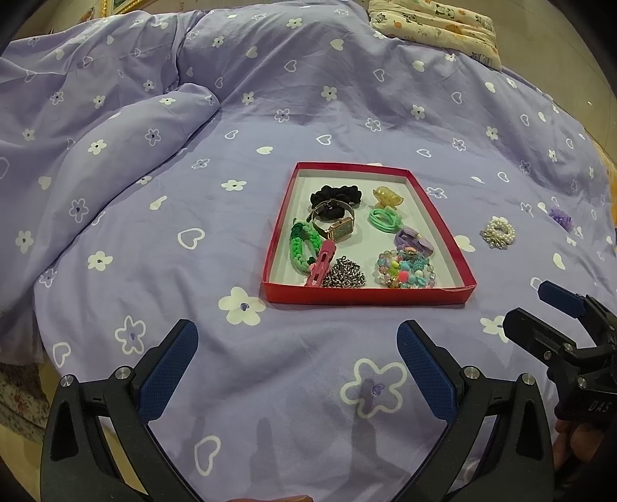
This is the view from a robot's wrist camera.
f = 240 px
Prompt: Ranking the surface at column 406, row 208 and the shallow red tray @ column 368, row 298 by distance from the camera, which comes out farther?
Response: the surface at column 406, row 208

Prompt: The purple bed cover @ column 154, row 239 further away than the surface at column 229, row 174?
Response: no

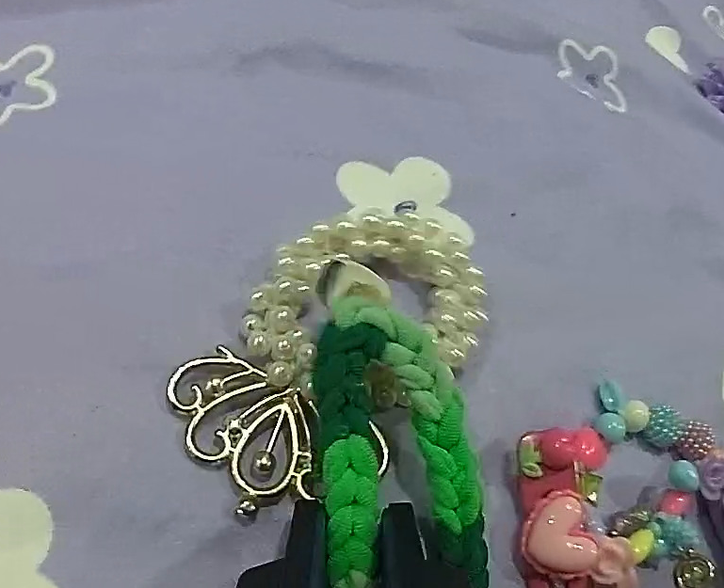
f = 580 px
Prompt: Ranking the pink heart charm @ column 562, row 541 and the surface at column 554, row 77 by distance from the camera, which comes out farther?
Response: the surface at column 554, row 77

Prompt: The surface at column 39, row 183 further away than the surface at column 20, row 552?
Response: yes

